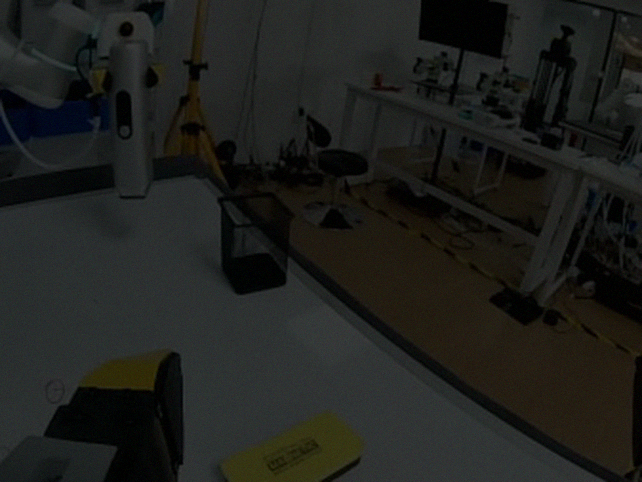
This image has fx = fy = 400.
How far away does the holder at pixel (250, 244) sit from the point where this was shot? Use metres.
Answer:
0.47 m
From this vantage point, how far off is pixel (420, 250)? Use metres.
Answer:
2.22 m
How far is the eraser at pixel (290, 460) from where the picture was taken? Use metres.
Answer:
0.28 m
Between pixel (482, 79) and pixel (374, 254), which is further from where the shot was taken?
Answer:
Pixel (482, 79)
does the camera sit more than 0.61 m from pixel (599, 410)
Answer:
Yep
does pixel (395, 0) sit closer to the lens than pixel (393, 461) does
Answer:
Nope
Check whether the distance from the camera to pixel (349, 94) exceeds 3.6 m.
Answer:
Nope
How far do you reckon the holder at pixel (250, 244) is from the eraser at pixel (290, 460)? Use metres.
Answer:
0.25 m
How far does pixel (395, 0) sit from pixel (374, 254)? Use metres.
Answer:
2.35 m
